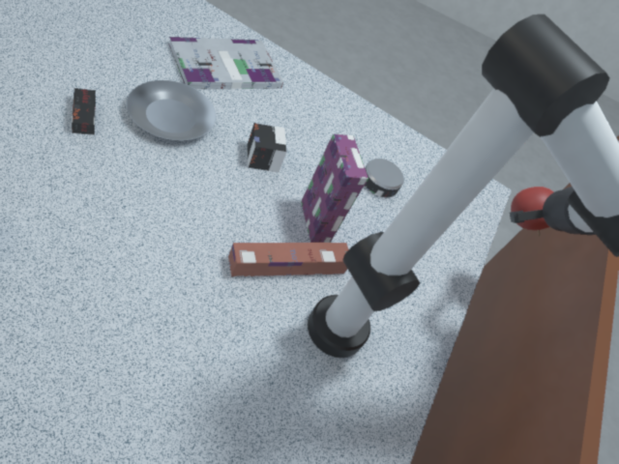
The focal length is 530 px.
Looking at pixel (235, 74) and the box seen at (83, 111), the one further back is pixel (235, 74).
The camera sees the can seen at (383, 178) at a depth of 108.0 centimetres.
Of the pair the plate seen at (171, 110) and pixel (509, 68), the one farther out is the plate seen at (171, 110).
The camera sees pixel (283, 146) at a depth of 100.7 centimetres.
